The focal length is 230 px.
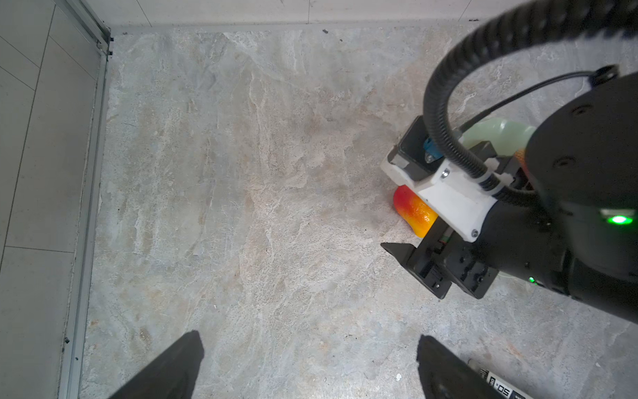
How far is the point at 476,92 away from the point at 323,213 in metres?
0.37

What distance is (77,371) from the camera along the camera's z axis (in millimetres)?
289

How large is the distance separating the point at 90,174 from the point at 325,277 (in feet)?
1.27

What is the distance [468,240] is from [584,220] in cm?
8.6

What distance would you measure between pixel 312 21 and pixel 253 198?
1.122 feet

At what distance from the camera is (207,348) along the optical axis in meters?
0.30

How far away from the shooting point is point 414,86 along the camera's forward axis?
16.97 inches

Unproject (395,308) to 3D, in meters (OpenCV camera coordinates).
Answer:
(0.109, 0.147, 0.334)

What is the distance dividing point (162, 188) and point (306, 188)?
214 mm

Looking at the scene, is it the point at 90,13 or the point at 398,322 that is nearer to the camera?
the point at 398,322

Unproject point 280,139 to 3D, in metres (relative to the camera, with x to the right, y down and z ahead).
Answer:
(-0.063, -0.092, 0.376)

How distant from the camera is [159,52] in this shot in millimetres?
396

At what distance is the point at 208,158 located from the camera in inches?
14.05

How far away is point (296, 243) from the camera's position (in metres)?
0.34

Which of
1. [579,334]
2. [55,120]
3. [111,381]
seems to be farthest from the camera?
[579,334]

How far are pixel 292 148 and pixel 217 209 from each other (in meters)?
0.15

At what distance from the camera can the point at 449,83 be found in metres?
0.09

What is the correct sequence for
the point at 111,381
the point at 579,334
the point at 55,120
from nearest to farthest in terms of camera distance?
1. the point at 111,381
2. the point at 55,120
3. the point at 579,334

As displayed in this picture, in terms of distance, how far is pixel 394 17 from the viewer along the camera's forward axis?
46.2cm

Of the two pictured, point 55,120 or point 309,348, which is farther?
point 55,120

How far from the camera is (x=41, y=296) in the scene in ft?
0.96

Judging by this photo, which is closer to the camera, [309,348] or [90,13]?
[309,348]

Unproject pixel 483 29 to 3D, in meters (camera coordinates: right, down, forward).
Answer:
(0.049, -0.047, 0.070)
